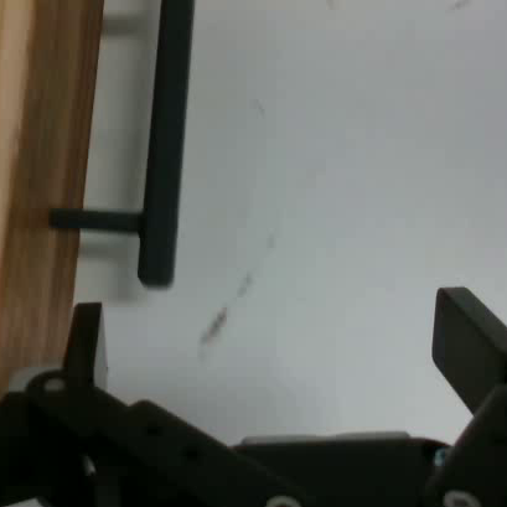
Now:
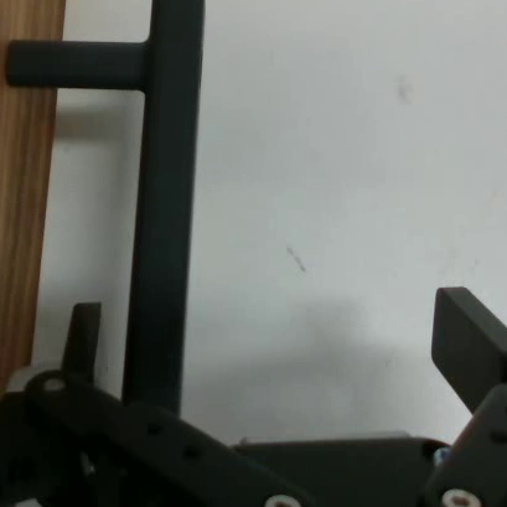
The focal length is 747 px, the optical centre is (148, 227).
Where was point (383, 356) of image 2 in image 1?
[312, 166]
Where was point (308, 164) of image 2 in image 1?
[267, 51]
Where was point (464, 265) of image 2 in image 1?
[365, 111]
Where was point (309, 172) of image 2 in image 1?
[268, 56]
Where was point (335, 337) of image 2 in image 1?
[282, 156]
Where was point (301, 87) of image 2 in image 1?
[265, 3]
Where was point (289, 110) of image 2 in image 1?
[256, 18]
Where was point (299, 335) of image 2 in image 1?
[259, 155]
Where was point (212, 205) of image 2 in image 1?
[205, 77]
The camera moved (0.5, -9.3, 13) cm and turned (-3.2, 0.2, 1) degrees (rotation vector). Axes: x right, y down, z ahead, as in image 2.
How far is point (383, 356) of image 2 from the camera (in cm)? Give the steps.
In image 1: (312, 166)
Lens distortion: small
Corrected for the turn = (312, 166) rotated by (3.2, -0.2, -1) degrees = (309, 121)
Parallax in y = 121 − 356 = -235 px
Pixels from centre = 121 − 227 = -106 px
Depth = (focal length × move down − pixels from centre × move ahead) / parallax = (747 × (-9.3) − (-106) × 13) / (-235) = (-6947.1 − (-1378)) / (-235) = -5569.1 / (-235) = 23.7 cm
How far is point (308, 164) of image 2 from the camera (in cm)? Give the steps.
In image 1: (267, 51)
Lens distortion: small
Corrected for the turn = (267, 51) rotated by (3.2, -0.2, -1) degrees = (263, 4)
Parallax in y = 4 − 164 = -160 px
Pixels from centre = 4 − 227 = -223 px
Depth = (focal length × move down − pixels from centre × move ahead) / parallax = (747 × (-9.3) − (-223) × 13) / (-160) = (-6947.1 − (-2899)) / (-160) = -4048.1 / (-160) = 25.3 cm
